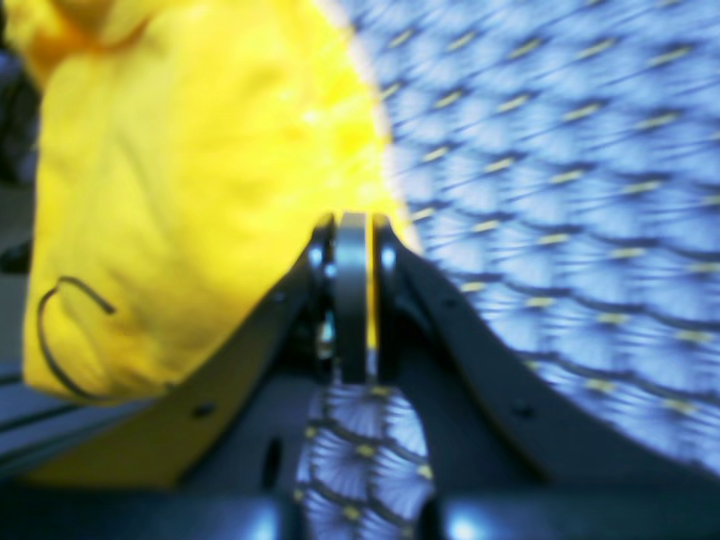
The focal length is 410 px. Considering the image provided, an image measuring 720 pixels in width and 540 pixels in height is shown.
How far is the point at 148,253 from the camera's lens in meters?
0.136

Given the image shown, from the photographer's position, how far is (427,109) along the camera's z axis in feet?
0.621

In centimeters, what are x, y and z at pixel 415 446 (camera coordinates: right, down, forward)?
(2.5, 7.9, 18.3)

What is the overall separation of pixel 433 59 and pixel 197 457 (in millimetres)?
192

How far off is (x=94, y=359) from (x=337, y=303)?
108 mm

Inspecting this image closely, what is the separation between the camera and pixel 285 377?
74 mm

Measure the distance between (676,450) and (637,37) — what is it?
0.171 metres

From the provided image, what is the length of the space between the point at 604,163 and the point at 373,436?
6.15 inches

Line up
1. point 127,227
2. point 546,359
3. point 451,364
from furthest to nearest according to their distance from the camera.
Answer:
1. point 546,359
2. point 127,227
3. point 451,364

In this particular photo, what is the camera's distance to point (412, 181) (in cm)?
18.9

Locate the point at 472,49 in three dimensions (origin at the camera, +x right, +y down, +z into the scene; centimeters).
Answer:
(5.1, -10.1, 18.7)

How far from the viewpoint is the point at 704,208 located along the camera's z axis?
0.163 meters

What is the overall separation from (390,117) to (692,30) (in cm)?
13.1

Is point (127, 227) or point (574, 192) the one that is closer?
point (127, 227)

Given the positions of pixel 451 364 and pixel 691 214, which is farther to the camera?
pixel 691 214

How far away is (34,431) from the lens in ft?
0.836

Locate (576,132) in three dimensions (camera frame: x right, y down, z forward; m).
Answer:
(0.093, -0.059, 0.175)

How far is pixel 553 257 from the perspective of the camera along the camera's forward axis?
0.174 m

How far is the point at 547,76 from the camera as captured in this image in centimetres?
17.9

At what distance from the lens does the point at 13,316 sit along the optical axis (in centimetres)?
116.8

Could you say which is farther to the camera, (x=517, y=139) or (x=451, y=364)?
(x=517, y=139)

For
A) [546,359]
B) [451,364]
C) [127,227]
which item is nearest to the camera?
[451,364]

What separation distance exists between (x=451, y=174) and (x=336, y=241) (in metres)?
0.104
